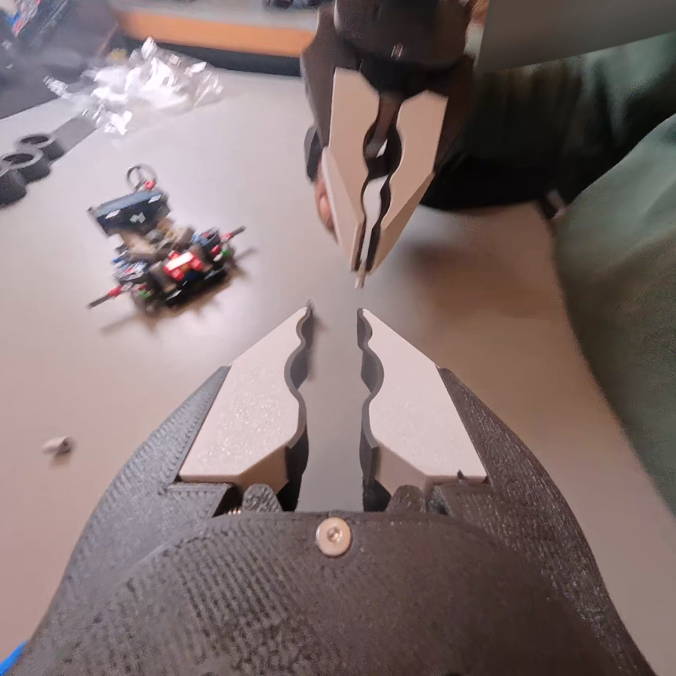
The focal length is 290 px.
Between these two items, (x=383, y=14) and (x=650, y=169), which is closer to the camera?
(x=383, y=14)

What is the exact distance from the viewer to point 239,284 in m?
0.245

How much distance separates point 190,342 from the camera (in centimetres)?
21.0

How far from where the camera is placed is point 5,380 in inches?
7.30

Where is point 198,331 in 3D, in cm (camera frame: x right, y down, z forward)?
(-10.5, -0.5, 21.6)

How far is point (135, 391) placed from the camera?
18.7 cm

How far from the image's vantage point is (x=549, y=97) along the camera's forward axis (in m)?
0.277

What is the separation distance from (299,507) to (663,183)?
0.333 meters

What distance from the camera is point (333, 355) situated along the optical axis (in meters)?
0.211

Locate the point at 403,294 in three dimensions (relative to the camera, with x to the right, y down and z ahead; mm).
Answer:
(56, -37, 250)

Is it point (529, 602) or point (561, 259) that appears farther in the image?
point (561, 259)

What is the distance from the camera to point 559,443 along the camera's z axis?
0.606 feet

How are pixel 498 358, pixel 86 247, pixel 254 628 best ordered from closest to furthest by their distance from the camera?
1. pixel 254 628
2. pixel 498 358
3. pixel 86 247

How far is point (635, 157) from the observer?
0.245 m

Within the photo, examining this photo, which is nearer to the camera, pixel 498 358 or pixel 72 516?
pixel 72 516

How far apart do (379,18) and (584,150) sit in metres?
0.291

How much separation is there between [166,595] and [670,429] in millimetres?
249

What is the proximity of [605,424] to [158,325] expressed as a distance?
0.321 m

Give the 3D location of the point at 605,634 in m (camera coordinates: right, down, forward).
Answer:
(0.040, 0.044, 0.043)

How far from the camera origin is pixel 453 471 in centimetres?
6.5

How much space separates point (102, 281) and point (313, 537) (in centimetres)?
27.9

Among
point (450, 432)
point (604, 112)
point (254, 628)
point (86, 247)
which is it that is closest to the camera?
point (254, 628)

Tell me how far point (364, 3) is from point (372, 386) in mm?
194
